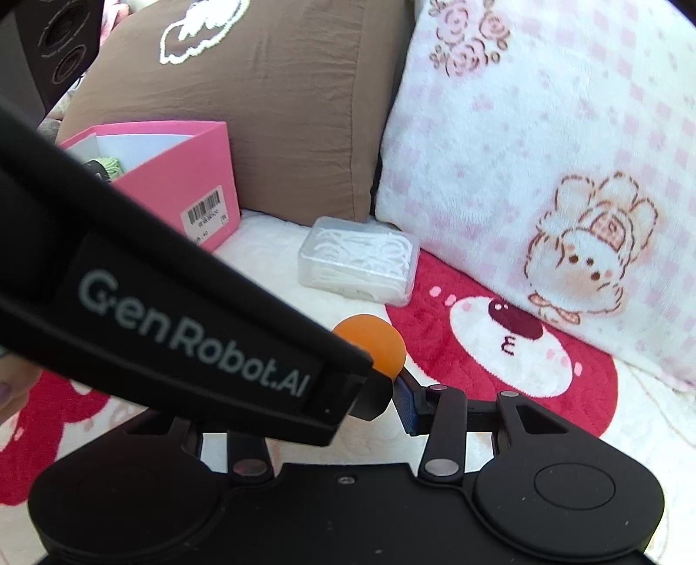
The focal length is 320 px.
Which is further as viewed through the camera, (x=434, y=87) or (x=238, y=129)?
(x=238, y=129)

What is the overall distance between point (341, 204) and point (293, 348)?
0.27m

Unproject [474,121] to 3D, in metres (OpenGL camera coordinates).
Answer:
(0.094, 0.131, -0.196)

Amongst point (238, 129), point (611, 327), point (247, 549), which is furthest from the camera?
point (238, 129)

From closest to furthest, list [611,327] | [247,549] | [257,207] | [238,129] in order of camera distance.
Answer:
[247,549] → [611,327] → [238,129] → [257,207]

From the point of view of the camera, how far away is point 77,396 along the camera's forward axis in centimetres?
16.9

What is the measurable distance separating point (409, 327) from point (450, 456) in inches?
6.84

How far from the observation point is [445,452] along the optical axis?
62 mm

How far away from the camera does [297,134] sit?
25.3cm

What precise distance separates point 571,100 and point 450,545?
252 mm

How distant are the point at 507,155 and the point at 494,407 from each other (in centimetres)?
18.9

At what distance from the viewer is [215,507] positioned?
0.04 m

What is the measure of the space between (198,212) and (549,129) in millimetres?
278

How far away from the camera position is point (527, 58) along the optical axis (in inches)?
5.90

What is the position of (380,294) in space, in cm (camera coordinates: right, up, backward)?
(2.6, 0.5, -24.3)

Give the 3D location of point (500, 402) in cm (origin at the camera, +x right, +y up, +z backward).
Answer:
(4.6, -3.0, -8.5)

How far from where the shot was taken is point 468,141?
20.6 cm

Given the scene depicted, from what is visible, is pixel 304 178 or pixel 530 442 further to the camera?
pixel 304 178

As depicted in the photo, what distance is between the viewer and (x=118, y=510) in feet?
0.12

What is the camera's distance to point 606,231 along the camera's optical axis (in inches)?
7.12

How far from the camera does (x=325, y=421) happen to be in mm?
54

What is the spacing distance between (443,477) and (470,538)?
16 millimetres

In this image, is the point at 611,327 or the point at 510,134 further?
the point at 611,327
